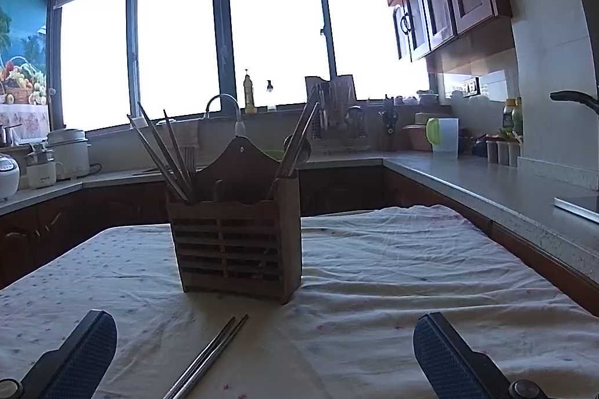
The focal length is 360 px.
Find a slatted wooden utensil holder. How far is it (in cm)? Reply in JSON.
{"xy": [237, 241], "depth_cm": 40.0}
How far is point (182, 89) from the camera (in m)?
2.23
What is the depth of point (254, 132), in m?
2.01
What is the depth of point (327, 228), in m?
0.65
